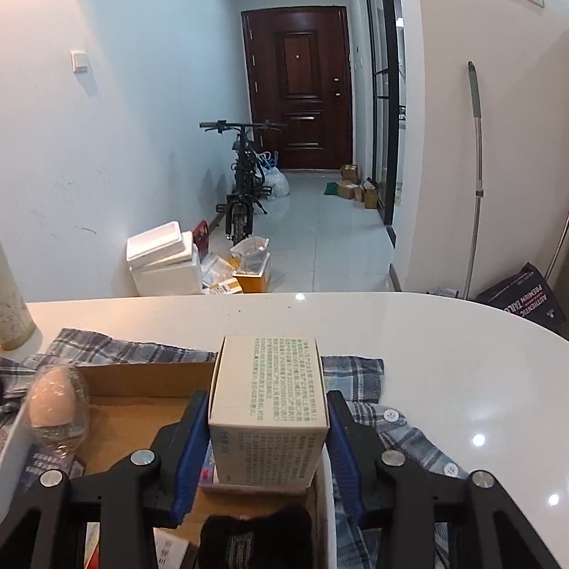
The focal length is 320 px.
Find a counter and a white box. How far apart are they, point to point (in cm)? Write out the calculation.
Counter: at (470, 364), depth ≈ 26.1 cm
White box: at (267, 390), depth ≈ 11.3 cm
Gap across the image ≈ 20.5 cm
Depth gap = 26.1 - 11.3 = 14.8 cm
Total distance = √(gap across the image² + depth gap²) = √(20.5² + 14.8²) = 25.3 cm
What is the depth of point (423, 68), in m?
0.788
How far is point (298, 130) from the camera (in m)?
3.293
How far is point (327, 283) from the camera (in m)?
1.717
